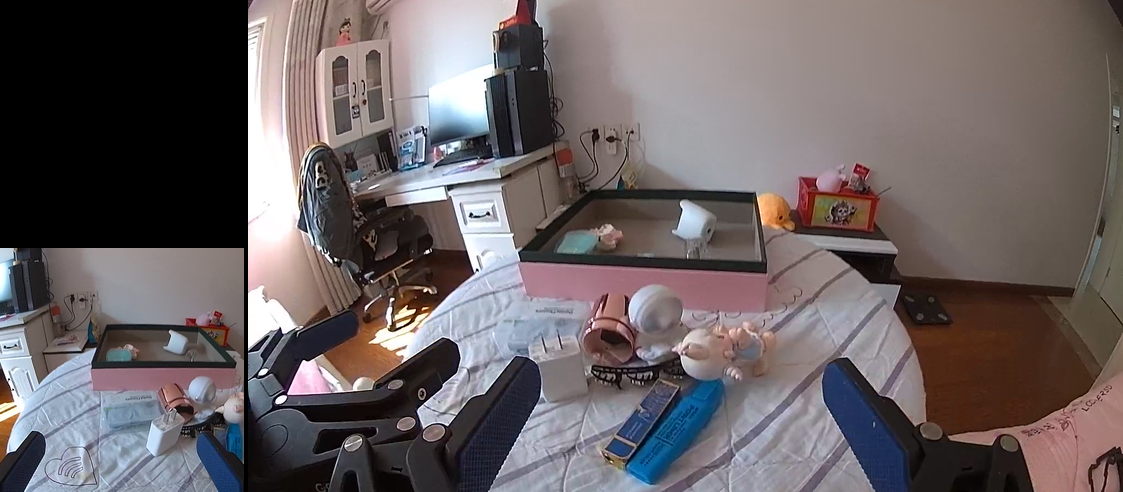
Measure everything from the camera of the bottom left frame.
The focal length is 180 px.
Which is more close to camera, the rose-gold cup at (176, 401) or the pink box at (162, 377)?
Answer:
The rose-gold cup
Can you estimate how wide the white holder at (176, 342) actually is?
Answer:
4.9 cm
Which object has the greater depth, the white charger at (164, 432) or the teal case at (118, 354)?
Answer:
The teal case
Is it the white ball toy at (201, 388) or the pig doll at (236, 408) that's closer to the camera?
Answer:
The pig doll
